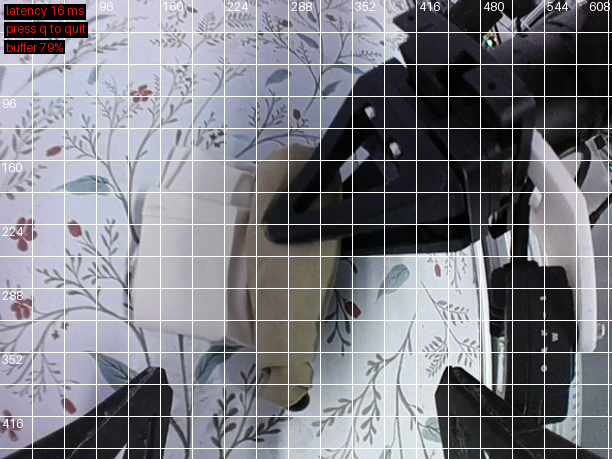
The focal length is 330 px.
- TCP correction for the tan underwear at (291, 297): Left: 5 mm and up: 9 mm.
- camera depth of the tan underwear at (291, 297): 123 mm.
